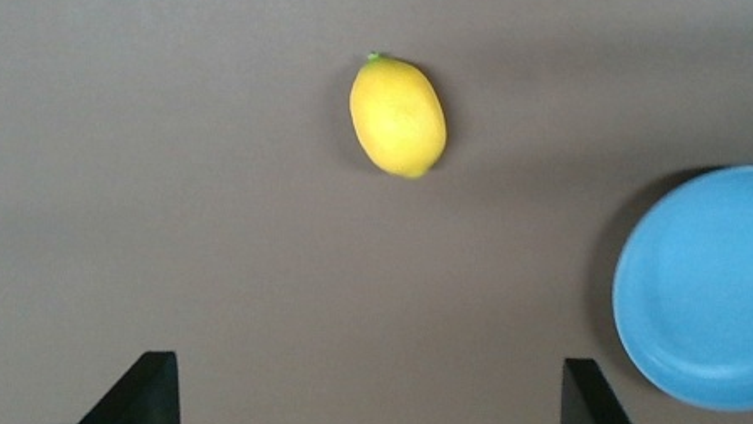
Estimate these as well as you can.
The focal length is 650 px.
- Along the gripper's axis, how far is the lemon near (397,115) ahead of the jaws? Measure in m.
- 0.285 m
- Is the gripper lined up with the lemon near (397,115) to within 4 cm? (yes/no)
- no
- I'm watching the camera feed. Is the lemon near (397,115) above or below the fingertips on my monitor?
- above
